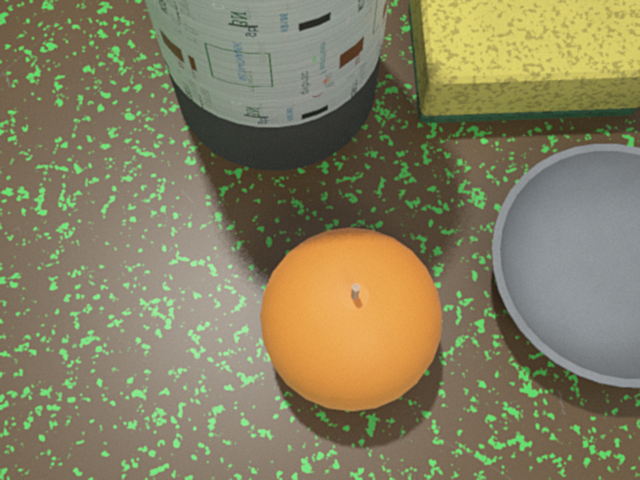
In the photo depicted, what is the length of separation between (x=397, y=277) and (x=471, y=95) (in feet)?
0.324

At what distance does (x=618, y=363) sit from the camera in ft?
1.018

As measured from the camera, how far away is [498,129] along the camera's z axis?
1.163ft

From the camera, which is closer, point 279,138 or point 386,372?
point 386,372

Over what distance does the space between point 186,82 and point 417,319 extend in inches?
4.73

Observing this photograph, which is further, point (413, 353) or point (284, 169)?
point (284, 169)

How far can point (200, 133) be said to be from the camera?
0.342m

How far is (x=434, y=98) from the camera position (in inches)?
13.14

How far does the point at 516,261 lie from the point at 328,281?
9.2 cm

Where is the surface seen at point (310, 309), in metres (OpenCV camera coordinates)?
(-0.003, 0.023, 0.269)

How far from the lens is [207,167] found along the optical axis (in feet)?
1.141

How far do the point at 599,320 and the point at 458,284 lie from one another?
56 mm

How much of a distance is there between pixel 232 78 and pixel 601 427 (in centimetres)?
18.8

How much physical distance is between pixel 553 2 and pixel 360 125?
0.092 meters

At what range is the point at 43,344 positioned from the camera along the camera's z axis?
1.058 feet

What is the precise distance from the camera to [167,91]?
0.360 metres

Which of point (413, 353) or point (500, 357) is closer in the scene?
point (413, 353)

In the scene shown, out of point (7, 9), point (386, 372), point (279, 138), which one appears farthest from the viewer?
point (7, 9)

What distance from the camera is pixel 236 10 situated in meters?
0.241

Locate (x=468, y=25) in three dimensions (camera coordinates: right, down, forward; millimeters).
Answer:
(59, -86, 330)

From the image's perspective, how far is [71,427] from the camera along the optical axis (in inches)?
12.28

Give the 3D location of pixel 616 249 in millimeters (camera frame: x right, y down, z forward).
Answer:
(119, 4, 332)

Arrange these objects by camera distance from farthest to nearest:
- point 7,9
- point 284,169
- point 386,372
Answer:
point 7,9 → point 284,169 → point 386,372
